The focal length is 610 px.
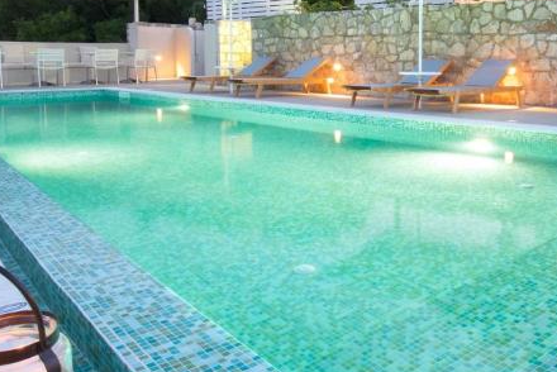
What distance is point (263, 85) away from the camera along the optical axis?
1285 cm

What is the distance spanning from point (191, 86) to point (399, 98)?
4.93 meters

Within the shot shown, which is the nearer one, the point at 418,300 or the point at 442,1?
the point at 418,300

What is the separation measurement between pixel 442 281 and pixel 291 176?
274 cm

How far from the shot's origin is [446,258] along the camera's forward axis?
3390 mm

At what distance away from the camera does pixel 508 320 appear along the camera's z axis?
2.58m

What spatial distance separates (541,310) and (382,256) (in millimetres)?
1066

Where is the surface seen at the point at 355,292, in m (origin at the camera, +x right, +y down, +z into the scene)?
(0.39, 0.51, 3.06)

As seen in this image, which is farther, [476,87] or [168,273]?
[476,87]

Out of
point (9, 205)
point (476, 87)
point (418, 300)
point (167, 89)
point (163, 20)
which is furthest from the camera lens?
point (163, 20)

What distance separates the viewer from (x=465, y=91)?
817cm

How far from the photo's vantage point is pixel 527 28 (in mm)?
8813

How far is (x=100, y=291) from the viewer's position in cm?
293

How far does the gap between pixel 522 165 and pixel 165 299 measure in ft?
13.1

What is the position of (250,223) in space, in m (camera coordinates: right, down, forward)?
(-0.16, 0.24, 4.29)

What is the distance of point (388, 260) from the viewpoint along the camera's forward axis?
346 centimetres

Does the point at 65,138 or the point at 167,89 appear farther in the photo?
the point at 167,89

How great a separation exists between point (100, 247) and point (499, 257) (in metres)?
2.12

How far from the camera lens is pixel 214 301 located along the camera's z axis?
313 centimetres

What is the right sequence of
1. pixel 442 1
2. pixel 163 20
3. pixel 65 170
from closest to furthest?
1. pixel 65 170
2. pixel 442 1
3. pixel 163 20

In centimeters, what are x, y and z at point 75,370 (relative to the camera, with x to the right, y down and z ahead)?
(-71, 66, 258)

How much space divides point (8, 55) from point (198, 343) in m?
15.3

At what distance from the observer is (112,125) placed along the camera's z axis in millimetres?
9610
